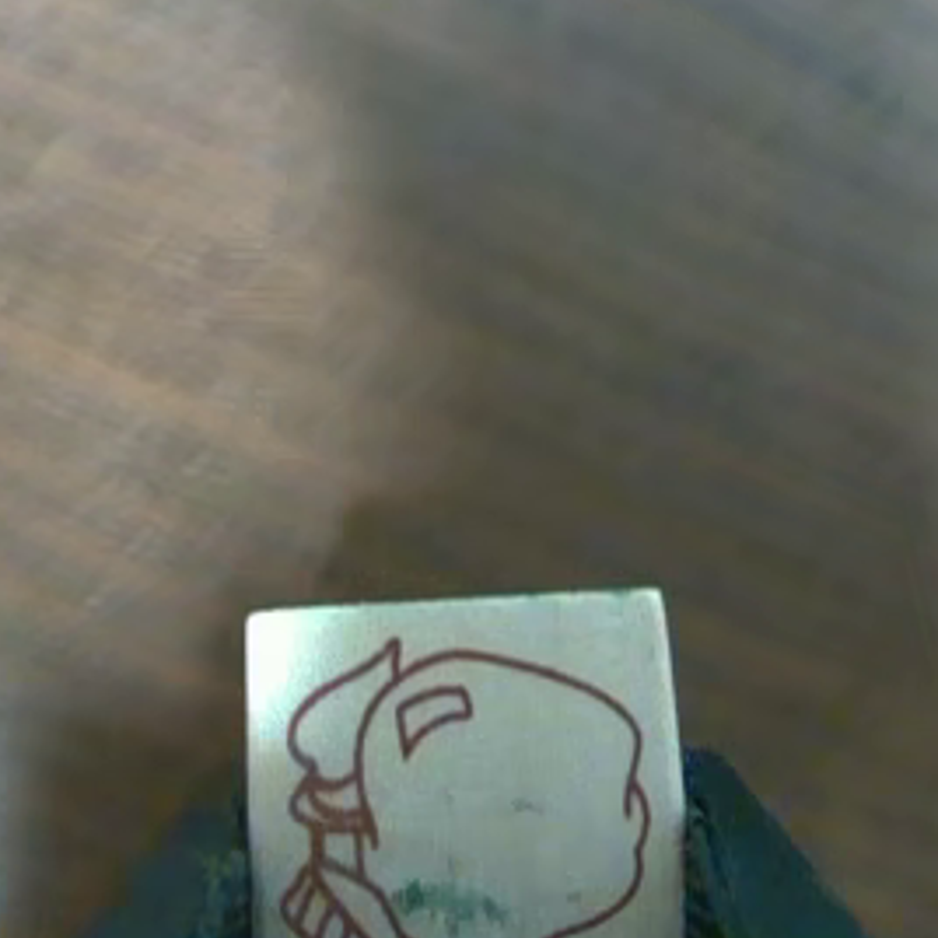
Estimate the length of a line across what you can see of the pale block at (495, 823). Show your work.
Real span: about 3.0 cm
Edge pixels: (249, 833), (679, 817)
Span in pixels = sqrt((679 - 249)^2 + (833 - 817)^2) = 430 px
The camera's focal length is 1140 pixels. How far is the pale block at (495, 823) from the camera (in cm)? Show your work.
Depth = focal length * real span / span in pixels = 1140 * 3.0 / 430 = 8.0 cm
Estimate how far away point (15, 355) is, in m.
0.111
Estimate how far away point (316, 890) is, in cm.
7.8
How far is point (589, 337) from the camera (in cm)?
12.2
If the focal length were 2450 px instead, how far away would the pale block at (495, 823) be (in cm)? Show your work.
Depth = focal length * real span / span in pixels = 2450 * 3.0 / 430 = 17.1 cm
